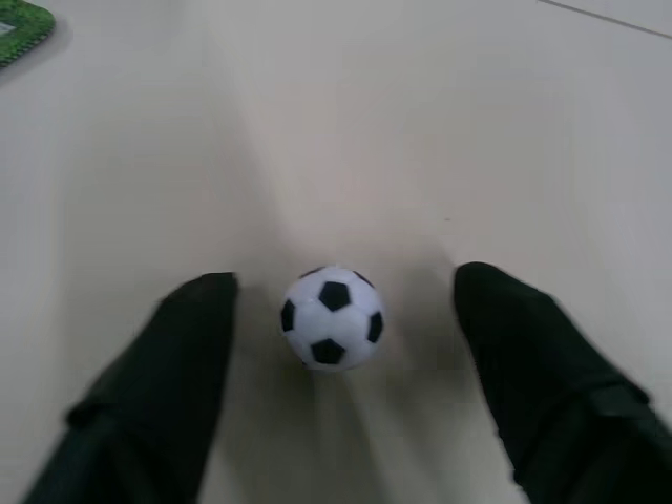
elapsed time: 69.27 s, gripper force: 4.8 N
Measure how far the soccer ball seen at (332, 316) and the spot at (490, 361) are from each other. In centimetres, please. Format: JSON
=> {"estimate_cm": 3.1}
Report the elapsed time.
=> The elapsed time is 69.27 s.
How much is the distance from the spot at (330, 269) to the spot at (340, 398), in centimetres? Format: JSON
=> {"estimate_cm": 3.0}
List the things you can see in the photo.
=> There is a small black and white ball, two dark gripper fingers, a pale surface and part of a green object in the corner.
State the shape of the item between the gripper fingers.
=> It is round, like a sphere.
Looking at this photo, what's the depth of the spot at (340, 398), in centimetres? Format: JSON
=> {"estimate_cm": 9.4}
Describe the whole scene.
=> A black and white soccer-style ball rests on a pale, smooth surface between two dark gripper fingers. Part of a green object shows in the top left corner, and a thin dark line crosses the top right.
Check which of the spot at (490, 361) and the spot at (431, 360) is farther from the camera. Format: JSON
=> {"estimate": "spot at (431, 360)"}
